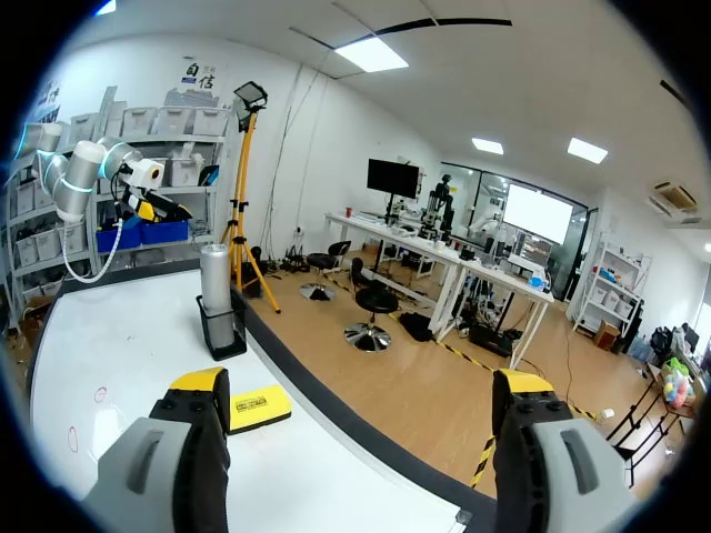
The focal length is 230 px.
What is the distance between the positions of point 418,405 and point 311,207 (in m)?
2.674

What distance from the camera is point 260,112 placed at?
6.475 ft

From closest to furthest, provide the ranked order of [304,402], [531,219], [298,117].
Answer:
[304,402] < [531,219] < [298,117]

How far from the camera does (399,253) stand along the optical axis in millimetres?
3948

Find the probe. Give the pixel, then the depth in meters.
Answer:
[216,295], 0.321 meters

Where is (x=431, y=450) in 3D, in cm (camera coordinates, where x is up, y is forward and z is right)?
(-92.6, 91.4, 36.6)

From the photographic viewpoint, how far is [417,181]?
2.243 m

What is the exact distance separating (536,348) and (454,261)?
1553 millimetres

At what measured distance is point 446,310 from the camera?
193.2 cm

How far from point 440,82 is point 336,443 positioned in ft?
10.882

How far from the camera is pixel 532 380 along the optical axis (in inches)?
2.71

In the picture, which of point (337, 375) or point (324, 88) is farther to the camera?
point (324, 88)

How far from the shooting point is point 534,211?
59.01 inches

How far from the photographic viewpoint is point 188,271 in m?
0.603

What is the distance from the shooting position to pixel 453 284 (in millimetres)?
1859

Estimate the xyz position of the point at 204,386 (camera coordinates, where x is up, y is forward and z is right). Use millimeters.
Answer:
(-45, 68, -60)

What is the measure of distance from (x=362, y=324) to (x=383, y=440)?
1676 millimetres

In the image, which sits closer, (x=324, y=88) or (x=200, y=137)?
(x=200, y=137)

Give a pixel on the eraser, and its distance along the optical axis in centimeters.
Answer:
[258,409], 25.5 centimeters
